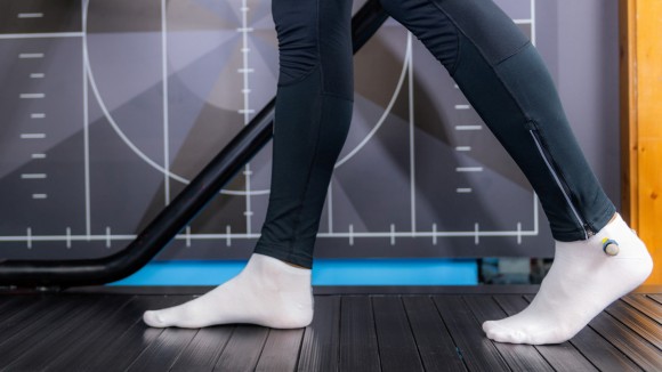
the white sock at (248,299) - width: 0.10 meters
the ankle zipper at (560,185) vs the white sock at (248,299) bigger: The white sock
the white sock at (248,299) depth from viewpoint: 1.58 meters
